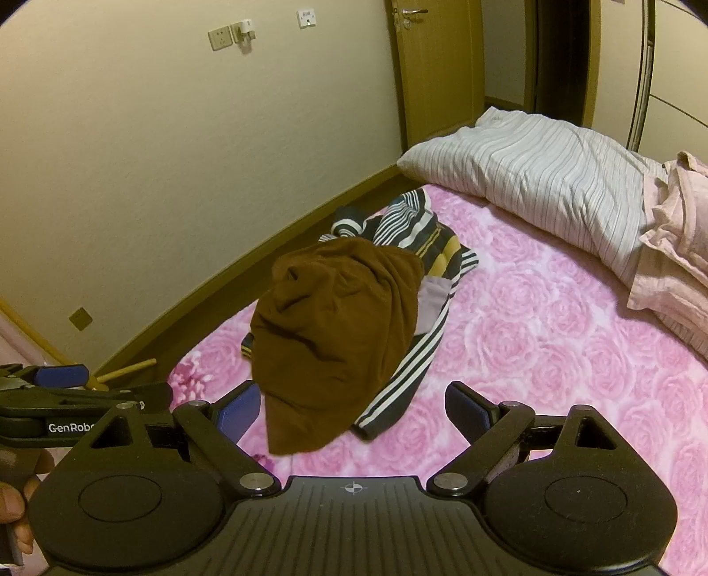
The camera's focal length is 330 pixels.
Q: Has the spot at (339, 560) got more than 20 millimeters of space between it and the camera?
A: Yes.
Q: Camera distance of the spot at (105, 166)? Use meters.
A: 0.882 meters.
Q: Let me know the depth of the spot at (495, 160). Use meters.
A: 0.674 meters.
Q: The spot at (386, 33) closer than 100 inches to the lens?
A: Yes.
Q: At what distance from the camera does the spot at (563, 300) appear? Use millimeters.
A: 532 millimeters.
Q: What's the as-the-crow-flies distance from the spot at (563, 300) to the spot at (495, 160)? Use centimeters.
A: 36.5 centimeters.
